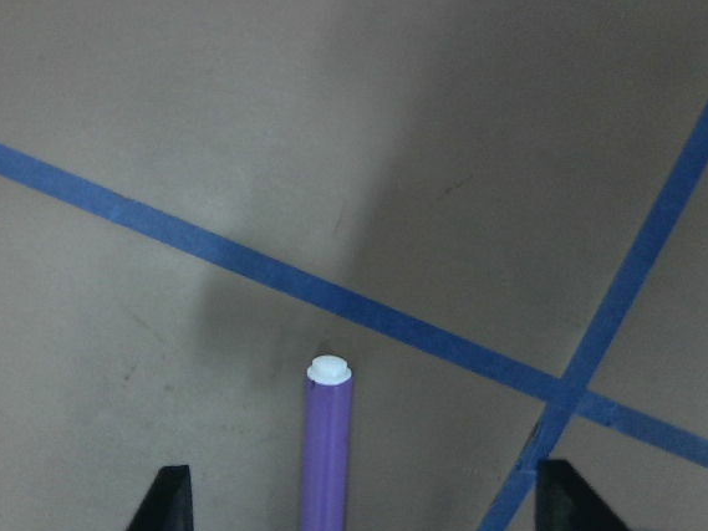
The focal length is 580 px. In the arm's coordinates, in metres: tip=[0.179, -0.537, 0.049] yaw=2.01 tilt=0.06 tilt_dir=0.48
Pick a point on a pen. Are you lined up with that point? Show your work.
Pen: at (325, 468)
Spot straight below the gripper: (351, 413)
Gap right in the image ≈ -0.009 m
Gap up in the image ≈ -0.020 m
Image right, in the arm's axes = (cos(yaw), sin(yaw)) = (cos(2.01), sin(2.01)) = (-0.425, 0.905)
Image up, in the arm's axes = (-sin(yaw), cos(yaw)) = (-0.905, -0.425)
Move = gap right × image right + gap up × image up = -0.009 × (-0.425, 0.905) + (-0.020) × (-0.905, -0.425) = (0.022, 0.000) m
Goal = tip + move = (0.179, -0.537) + (0.022, 0.000) = (0.201, -0.537) m
Distance to move = √(0.022² + 0.000²) = 0.022 m
Lined up (within 0.02 m)? 0.022 ≥ 0.02, so no
